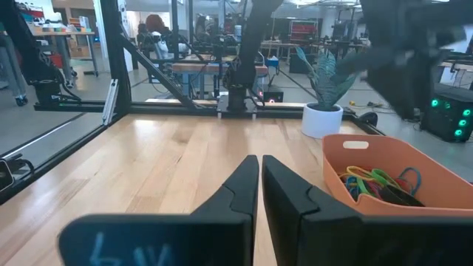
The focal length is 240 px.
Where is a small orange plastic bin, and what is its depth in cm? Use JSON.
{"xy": [444, 194], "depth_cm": 32.3}
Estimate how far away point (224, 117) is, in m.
0.759
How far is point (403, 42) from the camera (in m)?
0.286
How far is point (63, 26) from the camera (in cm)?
360.9
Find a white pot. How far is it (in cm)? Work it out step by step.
Pixel: (321, 122)
Edges: (302, 119), (340, 122)
Size in the image = sqrt((340 - 302)^2 + (122 - 119)^2) = 38 px
Real size: about 9.5 cm
Distance from the camera = focal length * real size / size in the image = 240 * 9.5 / 38 = 60.0 cm
